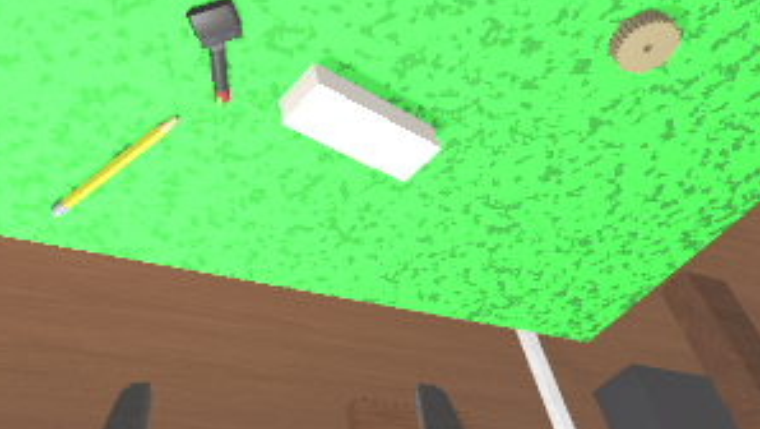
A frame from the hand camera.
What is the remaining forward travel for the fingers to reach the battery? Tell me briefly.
0.344 m in the pointing direction.

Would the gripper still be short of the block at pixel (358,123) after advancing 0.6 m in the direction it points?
No.

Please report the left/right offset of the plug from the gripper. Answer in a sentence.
It comes to 0.045 m to the left.

